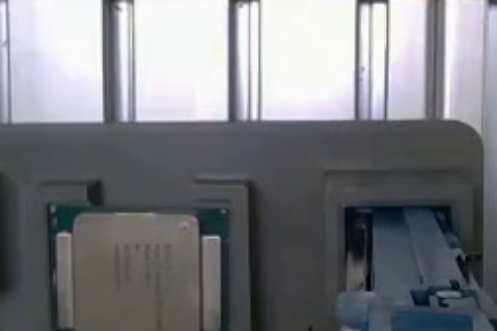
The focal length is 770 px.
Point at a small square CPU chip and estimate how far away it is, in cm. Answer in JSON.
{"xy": [135, 261], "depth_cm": 22.5}
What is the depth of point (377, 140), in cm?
23.7
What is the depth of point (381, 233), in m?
0.179
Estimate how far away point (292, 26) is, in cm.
24.1
